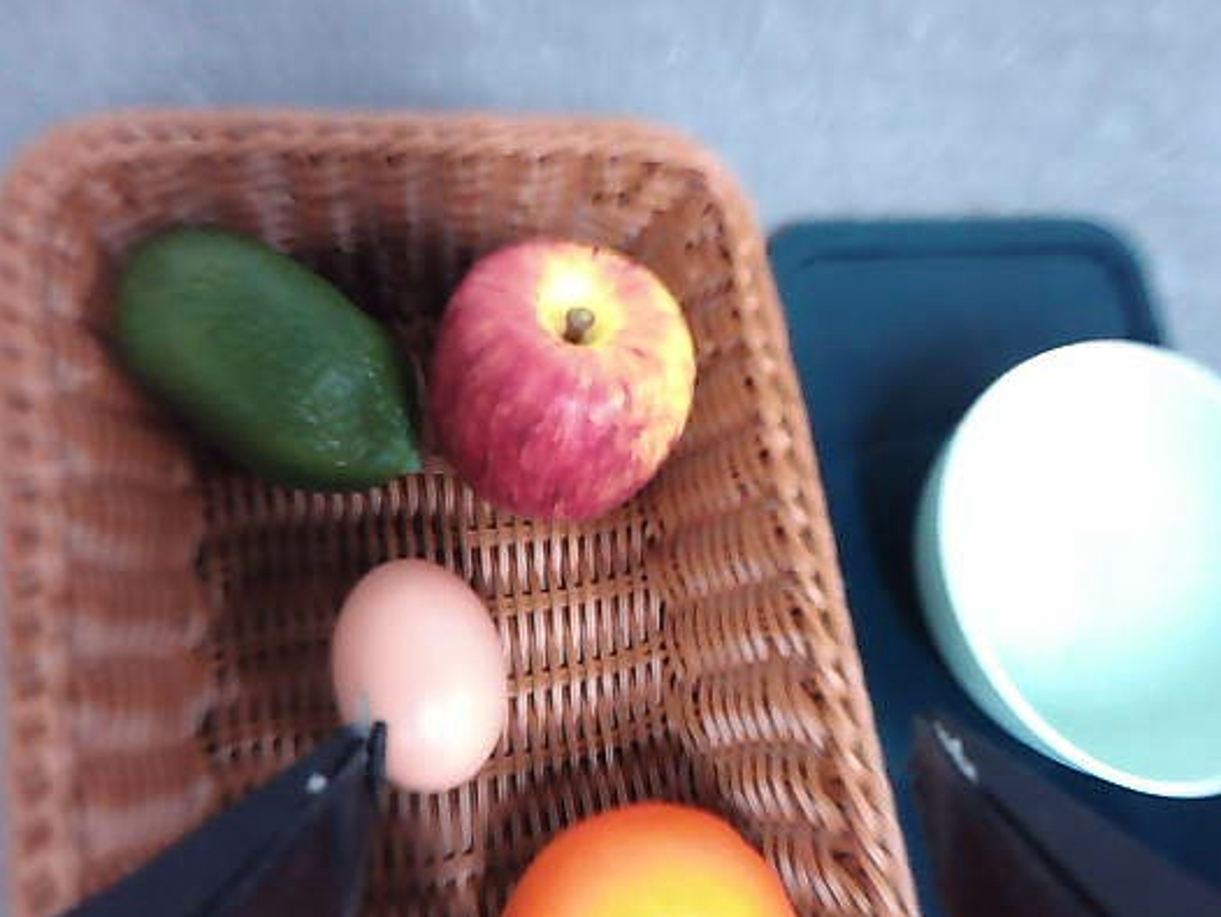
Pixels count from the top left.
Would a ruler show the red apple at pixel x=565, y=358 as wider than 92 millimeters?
No
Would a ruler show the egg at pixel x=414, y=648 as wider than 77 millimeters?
No
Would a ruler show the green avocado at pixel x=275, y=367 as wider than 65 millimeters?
No
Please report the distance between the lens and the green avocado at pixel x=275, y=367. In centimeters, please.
About 25.6 centimeters.
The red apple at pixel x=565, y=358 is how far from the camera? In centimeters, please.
I'd say 25.8 centimeters.
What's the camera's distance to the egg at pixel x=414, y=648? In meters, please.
I'd say 0.264 meters.
